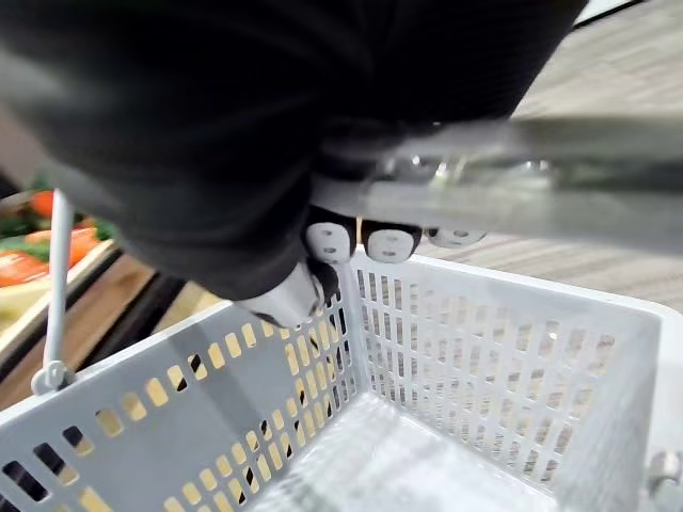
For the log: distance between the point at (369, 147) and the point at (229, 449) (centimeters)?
I'd say 25.8cm.
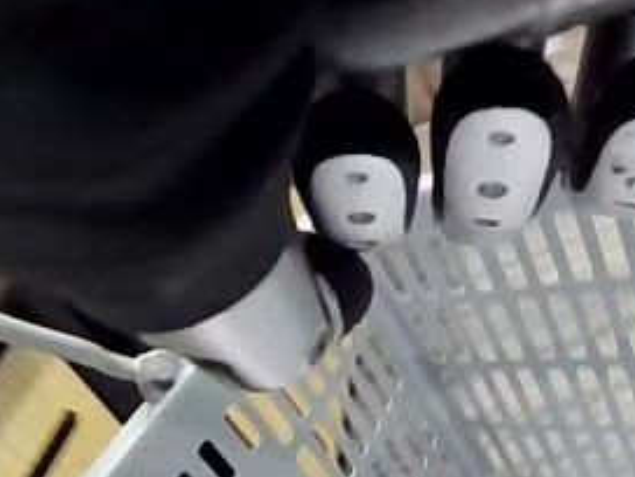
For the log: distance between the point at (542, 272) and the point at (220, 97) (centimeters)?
I'd say 25.1cm.
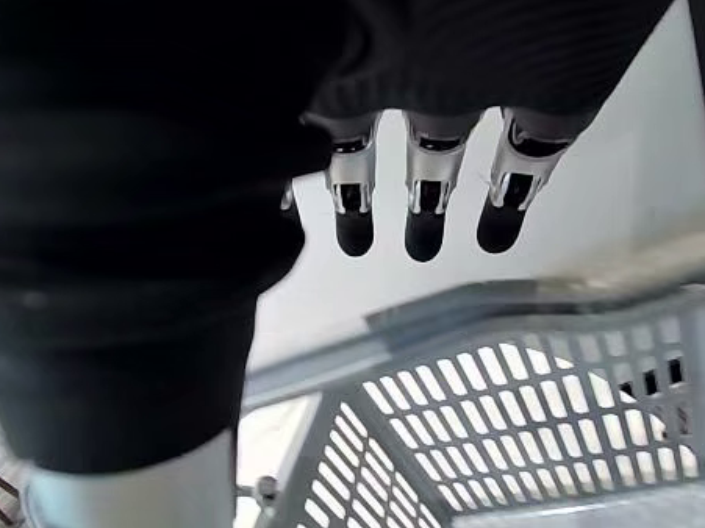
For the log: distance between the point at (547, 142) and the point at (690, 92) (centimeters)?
I'd say 54.6cm.
